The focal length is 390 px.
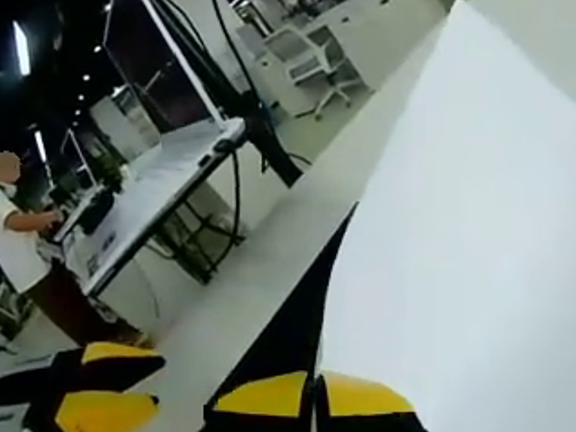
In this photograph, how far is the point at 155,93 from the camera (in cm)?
53.5

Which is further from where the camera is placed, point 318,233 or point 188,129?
point 188,129

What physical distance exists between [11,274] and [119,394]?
2227 millimetres

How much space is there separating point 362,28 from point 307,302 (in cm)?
255.1

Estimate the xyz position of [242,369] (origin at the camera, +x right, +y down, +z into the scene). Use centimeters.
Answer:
(-3.9, 13.0, 30.6)

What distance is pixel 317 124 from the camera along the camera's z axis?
3.16 m

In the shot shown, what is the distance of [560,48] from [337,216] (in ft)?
1.20

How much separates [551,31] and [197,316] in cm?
61.6

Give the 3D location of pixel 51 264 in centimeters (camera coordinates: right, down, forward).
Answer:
(-136.0, 28.0, 189.4)

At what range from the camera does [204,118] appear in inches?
16.93

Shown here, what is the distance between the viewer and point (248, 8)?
4.92 metres

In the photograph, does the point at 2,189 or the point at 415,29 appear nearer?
the point at 2,189

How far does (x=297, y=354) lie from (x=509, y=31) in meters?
0.58

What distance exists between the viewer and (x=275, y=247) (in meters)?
0.44

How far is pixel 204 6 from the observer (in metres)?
4.00

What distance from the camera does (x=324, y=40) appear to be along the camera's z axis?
2.92 m

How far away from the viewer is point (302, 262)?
379 mm

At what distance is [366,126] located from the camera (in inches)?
21.90

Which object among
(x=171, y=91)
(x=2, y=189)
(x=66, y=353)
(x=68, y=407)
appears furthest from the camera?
(x=2, y=189)

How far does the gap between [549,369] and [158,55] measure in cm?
47.5

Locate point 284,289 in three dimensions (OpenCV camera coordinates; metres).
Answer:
(-0.004, 0.070, 0.363)

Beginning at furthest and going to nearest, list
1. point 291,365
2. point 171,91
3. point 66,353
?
point 171,91 → point 291,365 → point 66,353

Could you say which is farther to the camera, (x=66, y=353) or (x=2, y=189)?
(x=2, y=189)
